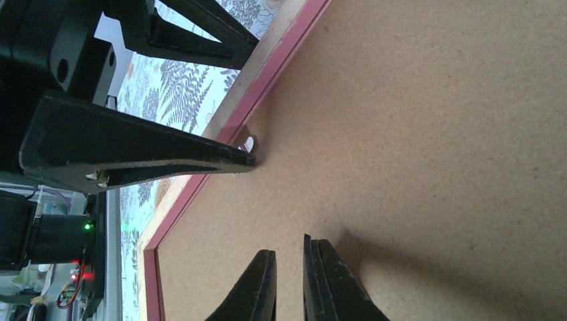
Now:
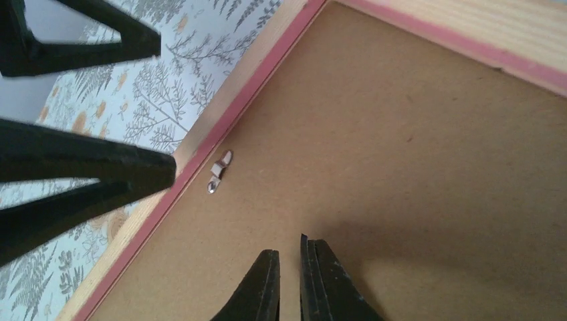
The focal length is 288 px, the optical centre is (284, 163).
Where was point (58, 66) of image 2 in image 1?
moved
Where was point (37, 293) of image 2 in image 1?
[193, 107]
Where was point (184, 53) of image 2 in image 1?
out of view
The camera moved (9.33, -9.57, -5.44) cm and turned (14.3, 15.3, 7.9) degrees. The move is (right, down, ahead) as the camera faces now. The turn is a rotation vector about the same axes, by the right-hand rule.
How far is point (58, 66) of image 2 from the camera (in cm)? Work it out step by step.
Match in image 1: it moved, so can't triangulate
Depth by eye ≈ 14.9 cm
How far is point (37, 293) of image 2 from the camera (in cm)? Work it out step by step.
Match in image 1: (193, 107)
Lens distortion: small
Without the rotation = (193, 107) rotated by (-14.3, -15.3, -7.9) degrees = (97, 198)
Disparity in y = 198 - 293 = -95 px
Pixels from centre = 198 - 163 = 35 px
Depth = (focal length · move down - pixels from centre · move ahead) / disparity = (288 · (-9.57) - 35 · (-5.44)) / (-95) = (-2756.16 - (-190.4)) / (-95) = -2565.76 / (-95) = 27.0 cm
